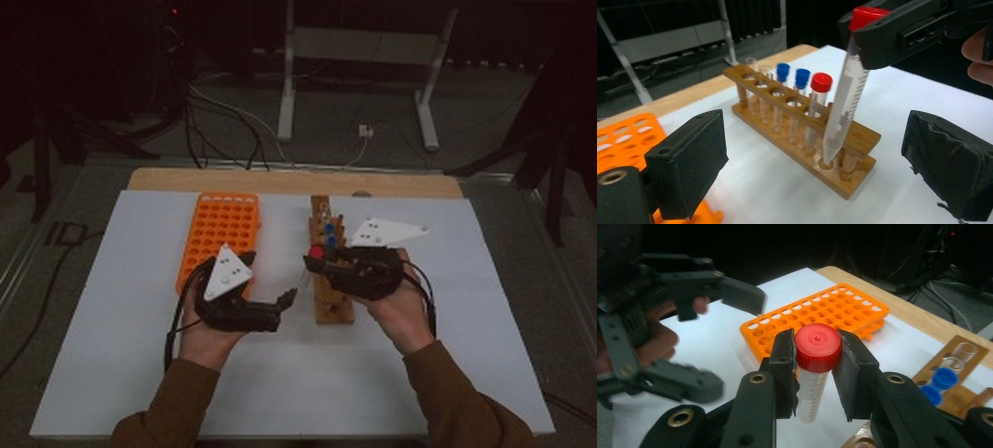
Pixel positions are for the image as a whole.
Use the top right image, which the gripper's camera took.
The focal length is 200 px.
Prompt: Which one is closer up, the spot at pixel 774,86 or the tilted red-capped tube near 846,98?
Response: The tilted red-capped tube near 846,98

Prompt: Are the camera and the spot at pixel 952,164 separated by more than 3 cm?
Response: Yes

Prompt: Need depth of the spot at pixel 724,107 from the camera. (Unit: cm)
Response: About 37.6 cm

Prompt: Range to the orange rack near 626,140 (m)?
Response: About 0.250 m

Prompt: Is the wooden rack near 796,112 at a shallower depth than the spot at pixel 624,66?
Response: Yes

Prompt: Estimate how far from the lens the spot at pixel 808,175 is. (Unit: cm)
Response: About 26.5 cm

